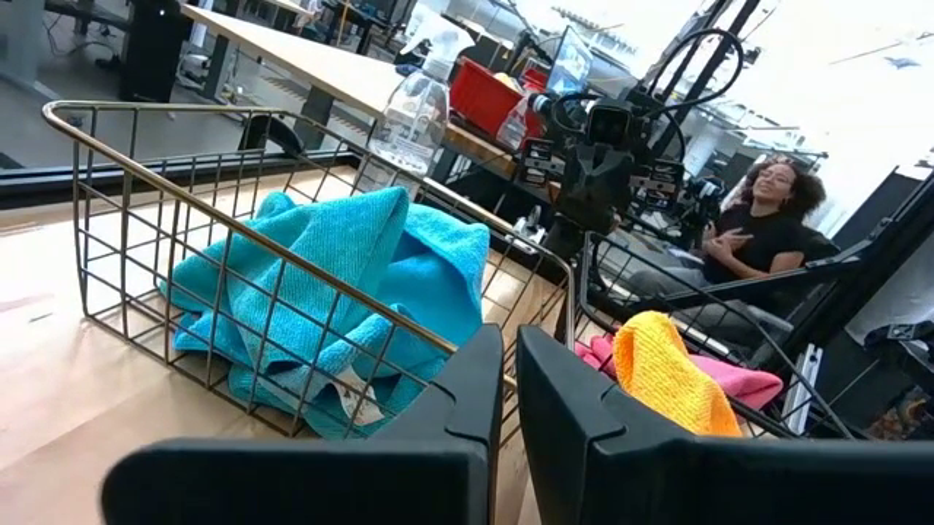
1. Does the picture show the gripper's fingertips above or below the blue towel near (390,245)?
below
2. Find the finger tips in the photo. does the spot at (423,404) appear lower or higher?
lower
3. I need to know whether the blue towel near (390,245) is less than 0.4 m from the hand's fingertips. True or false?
true
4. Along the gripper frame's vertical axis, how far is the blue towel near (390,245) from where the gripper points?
down 0.038 m
